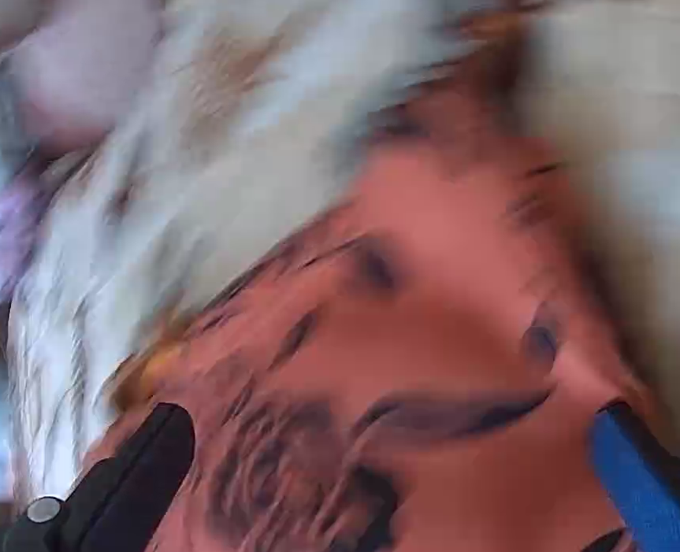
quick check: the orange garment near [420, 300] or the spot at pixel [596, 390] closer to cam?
spot at pixel [596, 390]
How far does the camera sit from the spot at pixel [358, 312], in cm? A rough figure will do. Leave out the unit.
16
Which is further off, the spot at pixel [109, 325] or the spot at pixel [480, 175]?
spot at pixel [109, 325]
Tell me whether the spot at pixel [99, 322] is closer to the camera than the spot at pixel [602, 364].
no
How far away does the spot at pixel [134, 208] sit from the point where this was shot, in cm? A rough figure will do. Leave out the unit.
43
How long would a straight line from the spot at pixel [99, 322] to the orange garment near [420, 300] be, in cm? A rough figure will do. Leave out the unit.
39
